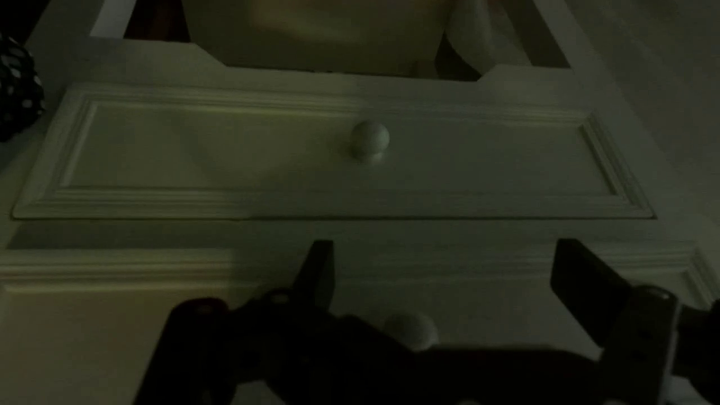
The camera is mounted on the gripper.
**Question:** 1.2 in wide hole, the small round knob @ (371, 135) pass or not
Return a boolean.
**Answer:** true

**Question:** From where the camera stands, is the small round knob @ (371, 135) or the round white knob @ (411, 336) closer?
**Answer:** the round white knob

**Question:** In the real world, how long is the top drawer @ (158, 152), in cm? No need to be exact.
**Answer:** 29 cm

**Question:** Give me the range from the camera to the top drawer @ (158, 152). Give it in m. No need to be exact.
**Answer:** 0.19 m

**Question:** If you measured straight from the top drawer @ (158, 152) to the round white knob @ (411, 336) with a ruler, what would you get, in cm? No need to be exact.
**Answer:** 14 cm

